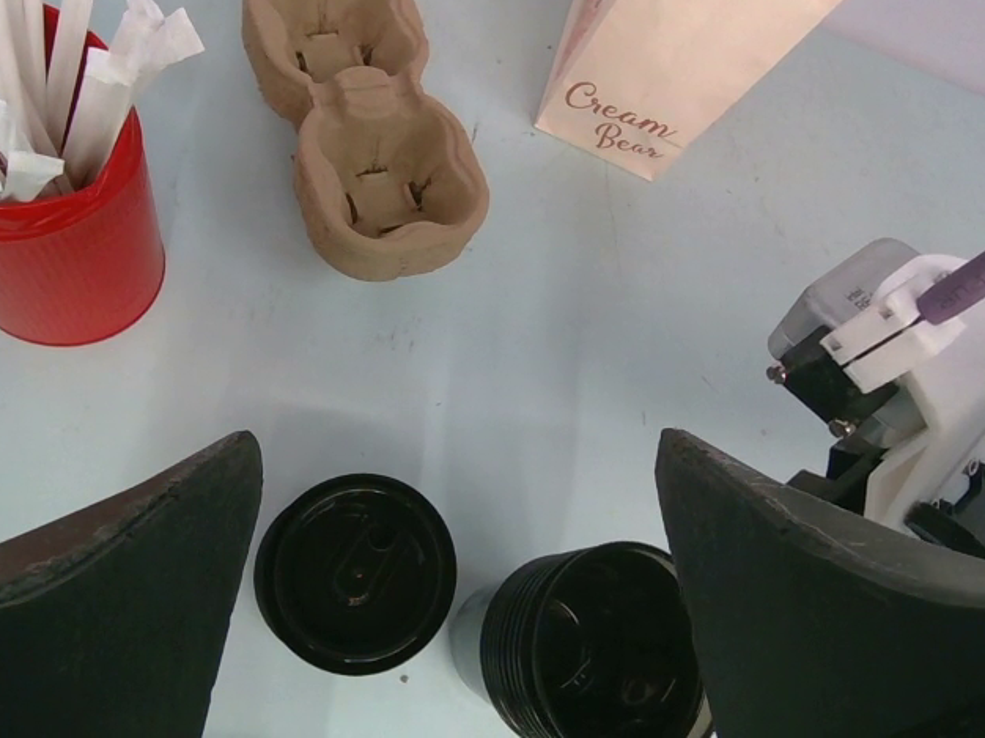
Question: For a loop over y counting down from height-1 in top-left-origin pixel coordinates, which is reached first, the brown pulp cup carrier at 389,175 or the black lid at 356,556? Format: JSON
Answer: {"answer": "the black lid"}

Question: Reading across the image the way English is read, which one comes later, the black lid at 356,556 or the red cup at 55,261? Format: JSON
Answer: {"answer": "the black lid"}

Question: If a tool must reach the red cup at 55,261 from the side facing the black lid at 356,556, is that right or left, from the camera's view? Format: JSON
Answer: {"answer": "right"}

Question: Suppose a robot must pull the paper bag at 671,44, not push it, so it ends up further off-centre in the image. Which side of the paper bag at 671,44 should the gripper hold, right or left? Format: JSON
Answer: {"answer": "right"}

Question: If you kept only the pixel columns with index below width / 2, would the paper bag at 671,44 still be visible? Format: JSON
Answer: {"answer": "no"}

